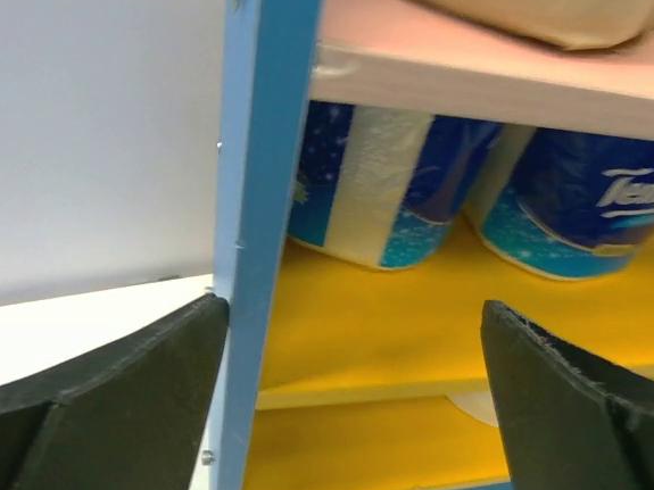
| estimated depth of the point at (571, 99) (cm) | 11.7 |
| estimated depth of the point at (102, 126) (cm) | 41.3 |
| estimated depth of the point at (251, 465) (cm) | 29.2 |
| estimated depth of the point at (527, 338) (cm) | 10.2 |
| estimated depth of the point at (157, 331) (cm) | 11.3 |
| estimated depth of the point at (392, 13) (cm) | 12.1 |
